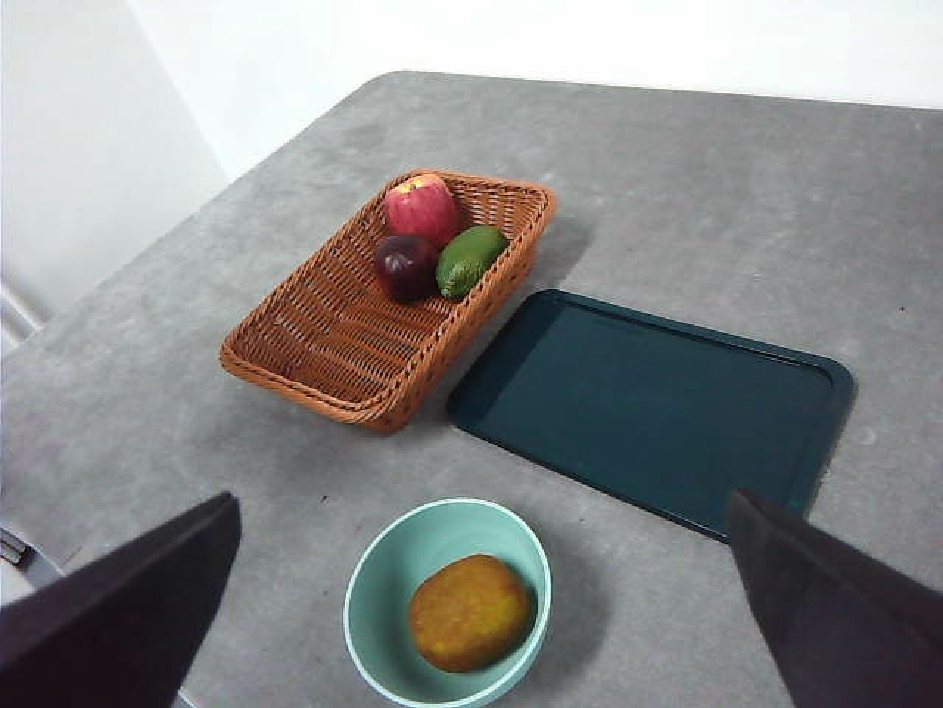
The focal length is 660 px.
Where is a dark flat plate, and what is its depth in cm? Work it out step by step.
Pixel: (654, 404)
Edge pixels: (495, 337), (824, 470)
Size in pixels = sqrt((824 - 495)^2 + (470 - 337)^2) = 355 px
Actual size ≈ 27.1 cm
Distance = focal length * actual size / size in pixels = 660 * 27.1 / 355 = 50.4 cm
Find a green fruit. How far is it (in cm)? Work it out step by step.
Pixel: (472, 260)
Edge pixels: (440, 289), (494, 227)
Size in pixels = sqrt((494 - 440)^2 + (289 - 227)^2) = 82 px
Actual size ≈ 7.6 cm
Distance = focal length * actual size / size in pixels = 660 * 7.6 / 82 = 61.2 cm
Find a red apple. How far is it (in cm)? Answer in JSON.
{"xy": [419, 205], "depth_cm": 62.2}
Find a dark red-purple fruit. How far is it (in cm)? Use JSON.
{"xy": [404, 267], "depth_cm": 59.0}
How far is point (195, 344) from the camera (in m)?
0.674
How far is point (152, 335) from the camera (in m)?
0.700
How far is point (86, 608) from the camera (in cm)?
8.3
